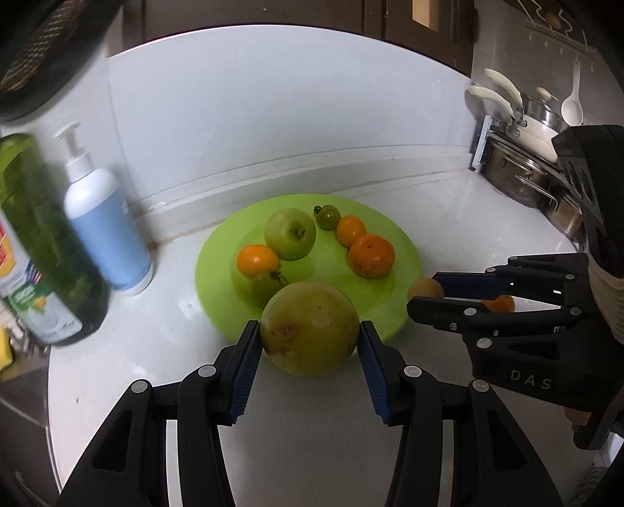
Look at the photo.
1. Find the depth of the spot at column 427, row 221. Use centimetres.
31.2 centimetres
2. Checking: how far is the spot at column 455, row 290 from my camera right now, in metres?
0.149 metres
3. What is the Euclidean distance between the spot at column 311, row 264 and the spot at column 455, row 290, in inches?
5.5 inches
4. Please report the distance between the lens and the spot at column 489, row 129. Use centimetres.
40.1 centimetres
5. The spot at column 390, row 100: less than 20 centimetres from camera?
no
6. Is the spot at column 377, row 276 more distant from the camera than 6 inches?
yes
